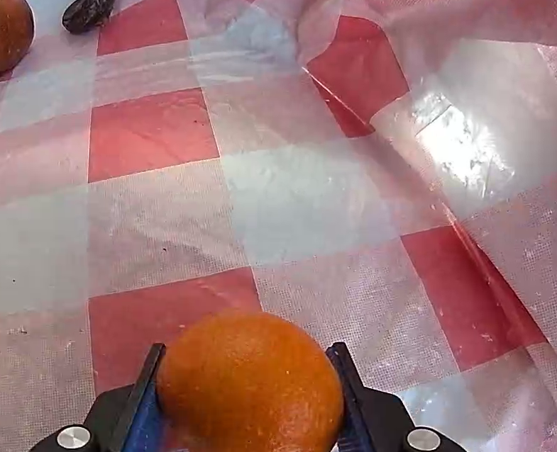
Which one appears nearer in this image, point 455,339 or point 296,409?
point 296,409

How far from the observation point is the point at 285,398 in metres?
0.083

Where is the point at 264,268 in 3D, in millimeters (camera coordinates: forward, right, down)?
(149, -5, 15)

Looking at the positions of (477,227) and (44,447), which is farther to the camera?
(477,227)

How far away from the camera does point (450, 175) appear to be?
0.140 m

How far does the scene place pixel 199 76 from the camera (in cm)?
22.0

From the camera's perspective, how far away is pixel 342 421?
0.293 ft

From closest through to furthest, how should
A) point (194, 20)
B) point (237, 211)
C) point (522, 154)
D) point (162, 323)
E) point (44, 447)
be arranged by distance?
point (44, 447) → point (522, 154) → point (162, 323) → point (237, 211) → point (194, 20)

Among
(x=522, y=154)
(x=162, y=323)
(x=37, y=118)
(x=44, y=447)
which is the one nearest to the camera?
(x=44, y=447)

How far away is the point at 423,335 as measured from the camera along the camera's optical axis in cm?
13.5

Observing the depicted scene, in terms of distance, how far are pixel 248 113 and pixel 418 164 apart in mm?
86

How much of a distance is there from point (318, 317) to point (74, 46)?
23.2cm

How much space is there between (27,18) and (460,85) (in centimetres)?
24.7

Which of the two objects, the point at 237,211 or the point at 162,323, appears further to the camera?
the point at 237,211

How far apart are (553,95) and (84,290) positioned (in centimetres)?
15.9

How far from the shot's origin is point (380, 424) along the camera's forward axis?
0.081 metres

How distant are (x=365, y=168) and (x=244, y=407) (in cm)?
12.3

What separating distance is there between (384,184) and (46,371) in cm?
14.4

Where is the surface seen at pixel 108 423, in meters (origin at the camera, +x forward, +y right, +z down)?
(0.080, -0.035, 0.041)

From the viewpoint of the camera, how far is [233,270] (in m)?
0.148

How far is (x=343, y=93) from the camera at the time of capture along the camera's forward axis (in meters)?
0.193

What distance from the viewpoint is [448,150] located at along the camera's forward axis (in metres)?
0.139

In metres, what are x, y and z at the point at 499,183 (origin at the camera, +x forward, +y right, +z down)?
(0.122, 0.068, -0.014)
